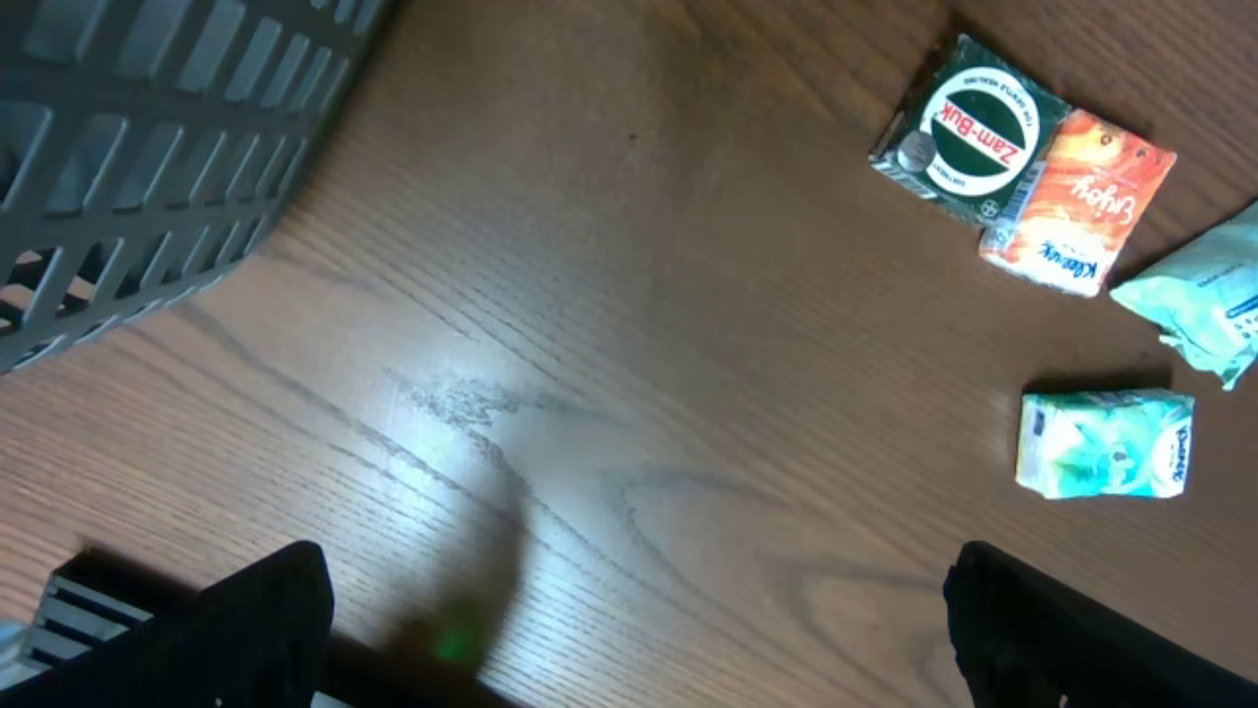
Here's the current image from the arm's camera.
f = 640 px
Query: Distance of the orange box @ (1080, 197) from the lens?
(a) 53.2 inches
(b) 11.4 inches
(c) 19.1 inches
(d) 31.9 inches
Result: b
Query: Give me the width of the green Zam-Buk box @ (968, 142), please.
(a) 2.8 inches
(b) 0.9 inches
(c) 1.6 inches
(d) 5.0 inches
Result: a
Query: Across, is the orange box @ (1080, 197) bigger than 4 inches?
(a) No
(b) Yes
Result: a
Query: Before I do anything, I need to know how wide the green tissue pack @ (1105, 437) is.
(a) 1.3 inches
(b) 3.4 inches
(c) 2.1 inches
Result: c
